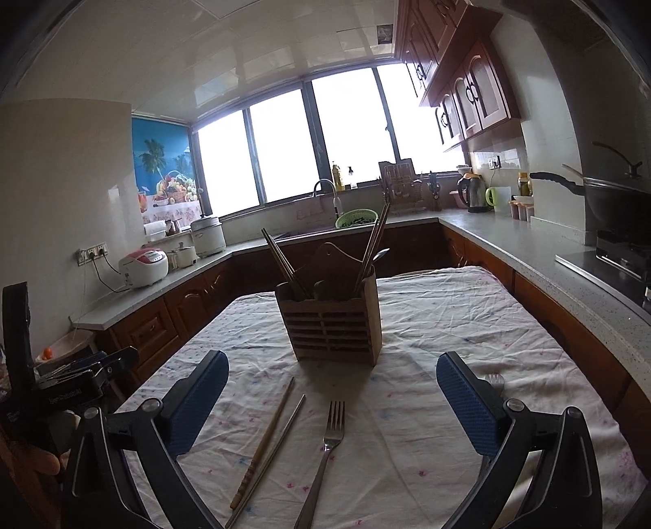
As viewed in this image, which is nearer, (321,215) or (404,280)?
(404,280)

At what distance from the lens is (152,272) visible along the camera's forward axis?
1.181 meters

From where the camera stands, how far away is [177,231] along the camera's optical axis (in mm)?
1855

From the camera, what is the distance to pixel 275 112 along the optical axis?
2038 mm

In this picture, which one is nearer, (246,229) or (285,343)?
(285,343)

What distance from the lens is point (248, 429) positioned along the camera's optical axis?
0.925 ft

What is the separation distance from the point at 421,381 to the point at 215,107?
115.80 inches

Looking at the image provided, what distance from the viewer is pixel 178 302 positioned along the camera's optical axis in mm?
1195

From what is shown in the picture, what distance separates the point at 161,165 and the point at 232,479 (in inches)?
98.74

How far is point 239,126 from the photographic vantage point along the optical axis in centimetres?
212.2

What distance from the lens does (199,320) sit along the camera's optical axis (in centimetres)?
133.4

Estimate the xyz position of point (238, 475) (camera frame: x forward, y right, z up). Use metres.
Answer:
(0.208, -0.107, -0.225)

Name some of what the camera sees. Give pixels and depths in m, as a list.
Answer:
- bamboo chopstick (265, 440): 0.258 m
- wooden holder (330, 322): 0.374 m
- fork (326, 452): 0.235 m
- tablecloth (468, 326): 0.403 m

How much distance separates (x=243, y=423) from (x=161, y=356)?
1.043 meters

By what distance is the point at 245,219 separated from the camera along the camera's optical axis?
2.264 metres

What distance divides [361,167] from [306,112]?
0.769 m

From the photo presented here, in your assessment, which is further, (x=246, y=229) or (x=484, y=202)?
(x=246, y=229)

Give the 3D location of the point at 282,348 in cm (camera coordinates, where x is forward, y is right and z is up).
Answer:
(47.2, -9.5, -13.6)
